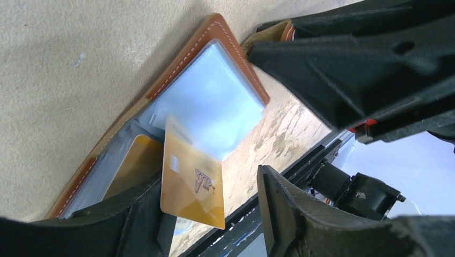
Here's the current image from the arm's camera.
Determine whether the orange-yellow credit card at column 191, row 188 is positioned to the right of the gripper in the frame.
1: No 2: Yes
Answer:
1: No
i need the depth for the orange-yellow credit card at column 191, row 188
1: 21.4 cm 2: 13.5 cm
Answer:
2: 13.5 cm
